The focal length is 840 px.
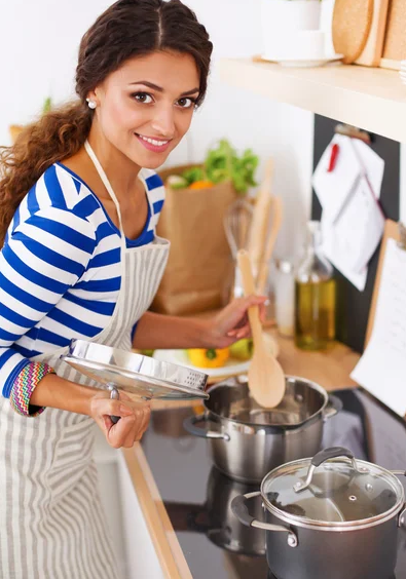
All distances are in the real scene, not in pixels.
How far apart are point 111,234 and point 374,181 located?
2.25 ft

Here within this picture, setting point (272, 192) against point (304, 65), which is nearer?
point (304, 65)

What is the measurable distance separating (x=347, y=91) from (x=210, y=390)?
55 cm

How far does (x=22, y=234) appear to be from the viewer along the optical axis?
1.09 meters

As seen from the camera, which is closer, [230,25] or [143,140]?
[143,140]

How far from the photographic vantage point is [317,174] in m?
1.87

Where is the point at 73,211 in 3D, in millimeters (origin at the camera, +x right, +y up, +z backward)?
(-170, 102, -1102)

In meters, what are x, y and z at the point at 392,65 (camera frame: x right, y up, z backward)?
(0.27, 0.32, -1.20)

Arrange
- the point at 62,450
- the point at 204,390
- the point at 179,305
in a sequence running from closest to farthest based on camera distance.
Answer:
the point at 204,390, the point at 62,450, the point at 179,305

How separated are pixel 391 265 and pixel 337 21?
1.51 feet

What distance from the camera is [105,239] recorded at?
1148mm

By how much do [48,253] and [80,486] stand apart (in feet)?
1.57

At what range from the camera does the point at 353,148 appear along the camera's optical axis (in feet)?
5.57

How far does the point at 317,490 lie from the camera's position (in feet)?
3.44

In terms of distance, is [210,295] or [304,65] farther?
[210,295]

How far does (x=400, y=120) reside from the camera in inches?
35.4

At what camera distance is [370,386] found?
1590mm

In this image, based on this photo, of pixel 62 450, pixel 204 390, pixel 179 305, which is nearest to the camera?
pixel 204 390

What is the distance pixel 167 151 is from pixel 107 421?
0.37 meters

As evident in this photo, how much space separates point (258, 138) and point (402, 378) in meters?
0.85

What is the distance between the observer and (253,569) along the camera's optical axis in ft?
3.64

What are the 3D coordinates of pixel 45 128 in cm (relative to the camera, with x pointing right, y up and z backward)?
(-23, 24, -125)

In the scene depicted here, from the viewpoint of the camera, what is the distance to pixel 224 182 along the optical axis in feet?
6.42
